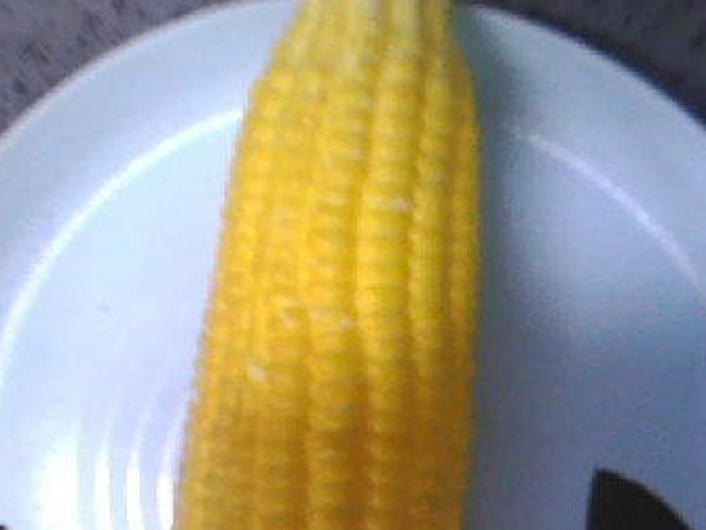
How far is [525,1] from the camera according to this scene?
201 mm

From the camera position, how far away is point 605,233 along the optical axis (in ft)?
0.622

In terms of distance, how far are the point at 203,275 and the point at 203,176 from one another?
2.0 centimetres

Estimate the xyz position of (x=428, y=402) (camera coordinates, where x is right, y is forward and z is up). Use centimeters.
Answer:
(1.1, 15.9, -2.1)

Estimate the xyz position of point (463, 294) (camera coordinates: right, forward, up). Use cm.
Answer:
(1.7, 16.5, -0.5)

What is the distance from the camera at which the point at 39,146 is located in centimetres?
19.8

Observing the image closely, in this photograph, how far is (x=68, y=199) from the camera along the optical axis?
20.5 cm

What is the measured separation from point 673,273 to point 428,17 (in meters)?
0.063

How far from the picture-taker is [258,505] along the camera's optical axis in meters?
0.162

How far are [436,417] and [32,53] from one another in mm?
121

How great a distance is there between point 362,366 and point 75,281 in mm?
78

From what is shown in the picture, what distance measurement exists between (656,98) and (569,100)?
0.014 meters

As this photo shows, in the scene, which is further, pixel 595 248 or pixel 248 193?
pixel 595 248

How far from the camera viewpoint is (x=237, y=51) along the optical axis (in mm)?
195

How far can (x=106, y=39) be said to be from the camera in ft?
0.711

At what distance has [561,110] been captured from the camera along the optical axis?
0.606ft

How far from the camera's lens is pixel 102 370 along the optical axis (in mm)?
210

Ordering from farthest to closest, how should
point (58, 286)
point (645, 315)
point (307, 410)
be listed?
point (58, 286) > point (645, 315) > point (307, 410)

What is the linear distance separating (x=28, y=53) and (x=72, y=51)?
1.0 cm

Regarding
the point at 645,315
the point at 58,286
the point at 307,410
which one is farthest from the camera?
the point at 58,286

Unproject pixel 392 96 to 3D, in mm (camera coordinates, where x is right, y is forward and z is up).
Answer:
(6, 161, 26)

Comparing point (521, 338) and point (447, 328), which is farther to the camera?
point (521, 338)

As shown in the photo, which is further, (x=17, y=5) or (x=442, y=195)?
(x=17, y=5)
